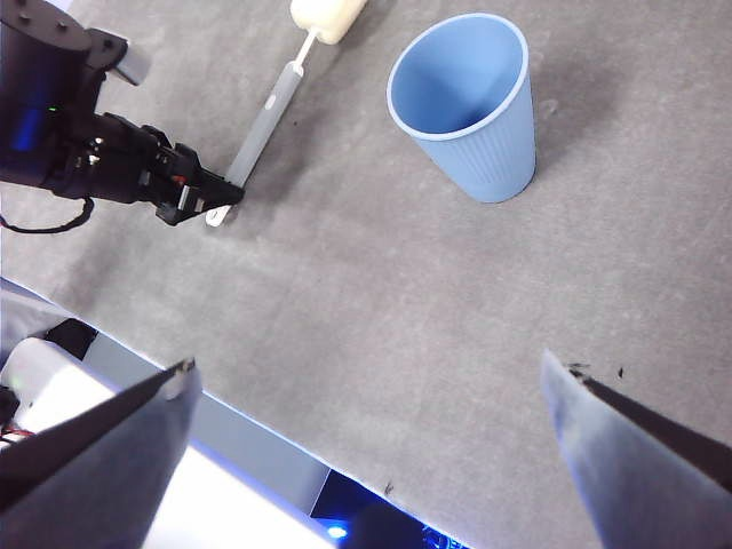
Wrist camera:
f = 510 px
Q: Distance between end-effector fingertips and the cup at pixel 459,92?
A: 27.2 cm
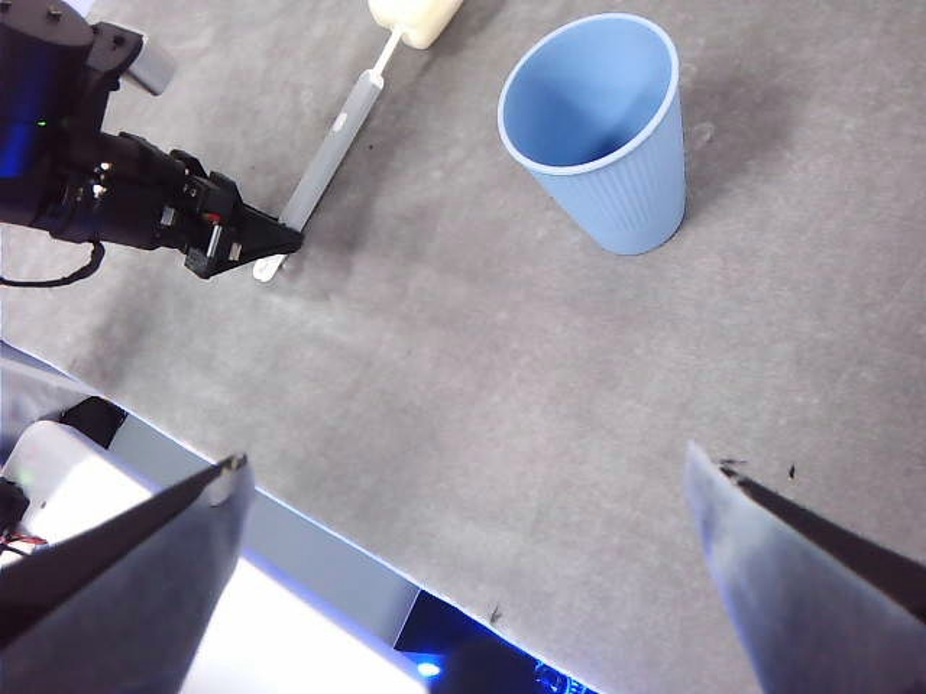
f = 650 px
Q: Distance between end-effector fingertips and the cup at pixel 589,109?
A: 27.1 cm
